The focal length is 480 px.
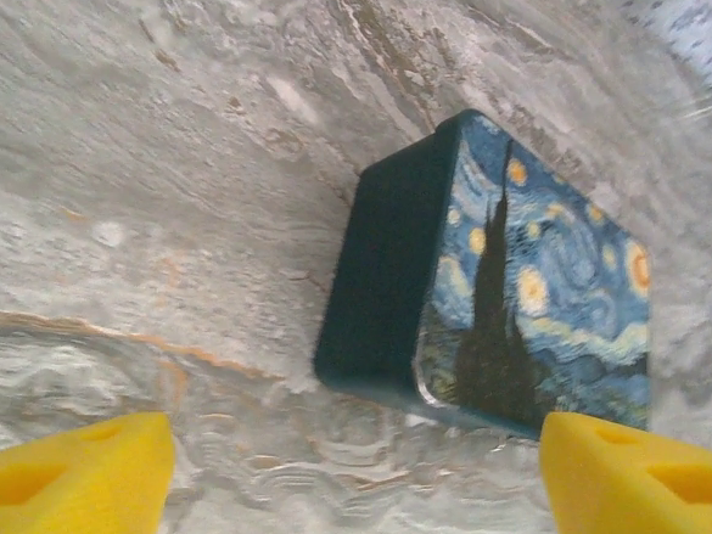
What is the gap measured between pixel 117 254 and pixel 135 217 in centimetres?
1.7

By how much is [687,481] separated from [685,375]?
496 mm

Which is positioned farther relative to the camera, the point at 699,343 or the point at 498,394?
the point at 699,343

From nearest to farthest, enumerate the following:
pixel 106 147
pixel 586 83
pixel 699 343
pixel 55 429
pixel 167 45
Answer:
pixel 55 429 → pixel 106 147 → pixel 167 45 → pixel 586 83 → pixel 699 343

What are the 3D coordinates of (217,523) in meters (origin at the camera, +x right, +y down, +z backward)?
(-0.056, 0.103, -0.191)

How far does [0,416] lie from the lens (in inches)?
6.11

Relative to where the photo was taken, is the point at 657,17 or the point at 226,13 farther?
the point at 657,17

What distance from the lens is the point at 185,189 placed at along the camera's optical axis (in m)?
0.20

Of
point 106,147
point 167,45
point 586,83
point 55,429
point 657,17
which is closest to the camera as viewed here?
point 55,429

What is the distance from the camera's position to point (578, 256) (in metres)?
0.24

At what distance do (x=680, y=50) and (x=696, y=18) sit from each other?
5.8 centimetres

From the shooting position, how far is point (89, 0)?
191 millimetres

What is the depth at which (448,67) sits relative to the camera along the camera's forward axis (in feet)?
1.07

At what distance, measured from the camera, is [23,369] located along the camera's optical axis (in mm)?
161

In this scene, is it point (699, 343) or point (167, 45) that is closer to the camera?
point (167, 45)

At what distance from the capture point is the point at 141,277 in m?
0.19

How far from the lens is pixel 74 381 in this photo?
0.17m

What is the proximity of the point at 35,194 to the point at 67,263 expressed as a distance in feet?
0.09

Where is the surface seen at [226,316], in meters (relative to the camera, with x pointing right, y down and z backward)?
(-0.056, 0.022, -0.207)

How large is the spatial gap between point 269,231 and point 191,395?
80mm

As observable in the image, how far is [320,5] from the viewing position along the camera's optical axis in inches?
10.43

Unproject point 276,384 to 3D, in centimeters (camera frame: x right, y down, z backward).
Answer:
(-3.6, 5.3, -21.6)

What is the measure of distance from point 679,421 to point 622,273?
281 mm
